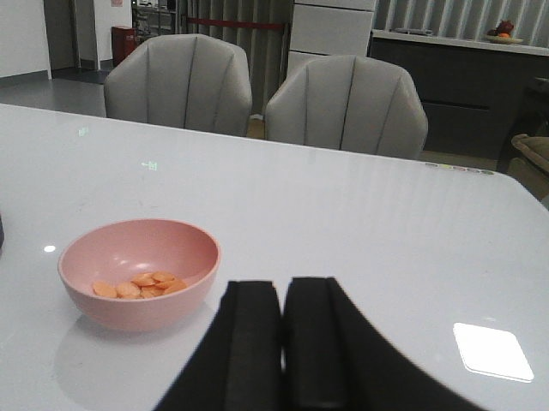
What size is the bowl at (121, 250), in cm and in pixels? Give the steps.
Actual span: about 12.1 cm
Edges: (60, 275), (214, 275)
Span in the image = 214 - 60 = 154 px
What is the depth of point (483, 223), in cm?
63.9
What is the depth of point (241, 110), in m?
1.29
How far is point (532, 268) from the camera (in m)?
0.53
